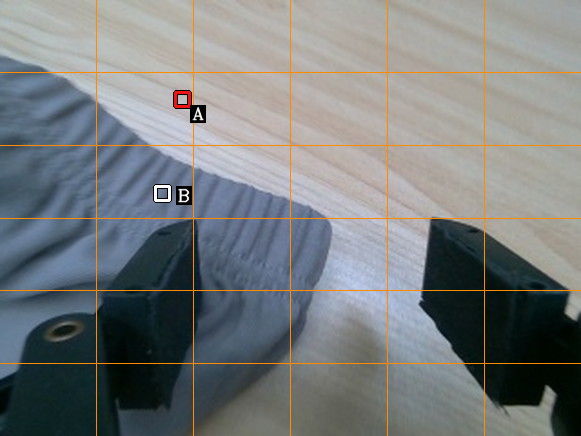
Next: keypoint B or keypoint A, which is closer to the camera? Keypoint B.
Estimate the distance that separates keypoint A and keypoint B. About 5.4 cm.
